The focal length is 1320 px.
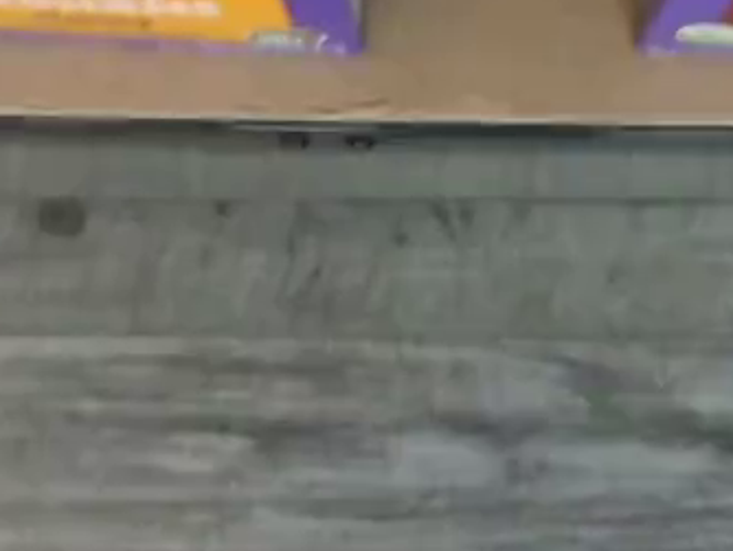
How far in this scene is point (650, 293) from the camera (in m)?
0.452

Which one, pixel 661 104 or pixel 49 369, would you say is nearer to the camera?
pixel 661 104

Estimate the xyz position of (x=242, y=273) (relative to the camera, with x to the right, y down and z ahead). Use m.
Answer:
(-0.043, -0.001, 0.461)

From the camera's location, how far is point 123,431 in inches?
18.11

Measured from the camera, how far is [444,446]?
0.452 metres

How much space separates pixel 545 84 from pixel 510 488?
142mm

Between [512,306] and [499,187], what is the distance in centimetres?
4.2

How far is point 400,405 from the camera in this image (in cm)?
45.5

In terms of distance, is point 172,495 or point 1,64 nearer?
point 1,64

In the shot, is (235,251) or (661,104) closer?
(661,104)

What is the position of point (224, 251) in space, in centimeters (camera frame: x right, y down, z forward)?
(-4.9, -0.8, 46.2)

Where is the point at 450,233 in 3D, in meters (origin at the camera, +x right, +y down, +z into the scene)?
(0.029, -0.015, 0.458)

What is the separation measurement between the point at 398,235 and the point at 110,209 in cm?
10.1

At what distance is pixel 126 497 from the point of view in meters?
0.458

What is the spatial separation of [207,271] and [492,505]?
0.127m

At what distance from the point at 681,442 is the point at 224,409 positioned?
157 millimetres

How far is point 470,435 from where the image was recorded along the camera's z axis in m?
0.452

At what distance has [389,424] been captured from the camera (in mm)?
454

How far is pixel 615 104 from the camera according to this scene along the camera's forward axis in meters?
0.389

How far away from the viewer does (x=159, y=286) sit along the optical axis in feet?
1.519

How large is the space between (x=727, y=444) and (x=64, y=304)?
0.764ft
